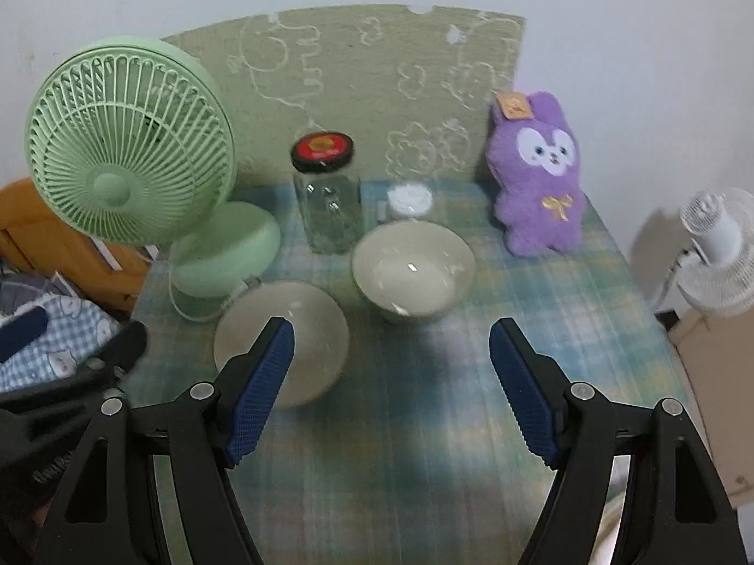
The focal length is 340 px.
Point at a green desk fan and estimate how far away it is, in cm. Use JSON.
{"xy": [131, 146], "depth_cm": 18.1}
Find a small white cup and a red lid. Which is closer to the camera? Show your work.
Small white cup: at (410, 199), depth ~ 39.2 cm
Red lid: at (323, 150), depth ~ 34.4 cm
Depths: 34.4 < 39.2
Closer: red lid
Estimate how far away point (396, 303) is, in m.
0.34
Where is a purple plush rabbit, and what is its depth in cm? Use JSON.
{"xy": [541, 179], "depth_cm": 38.2}
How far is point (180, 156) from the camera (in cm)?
21.1
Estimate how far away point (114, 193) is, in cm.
19.8
